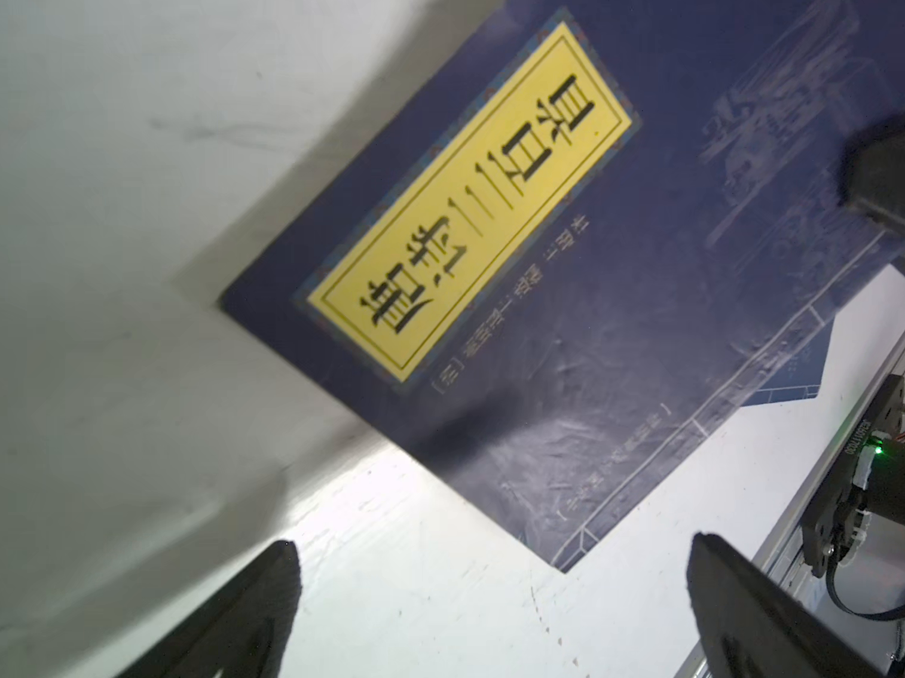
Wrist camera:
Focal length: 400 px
How wide does the hand have to open to take the yellow label at pixel (419, 266) in centimetres? Roughly is fine. Just the number. 3
Give the true size of the yellow label at pixel (419, 266) along its longest axis. Use centimetres. Roughly is fine. Just the number. 9
How long would a straight line from the yellow label at pixel (419, 266) to the navy book at pixel (586, 244) be in centimetres? Roughly is fine. Just the number. 5
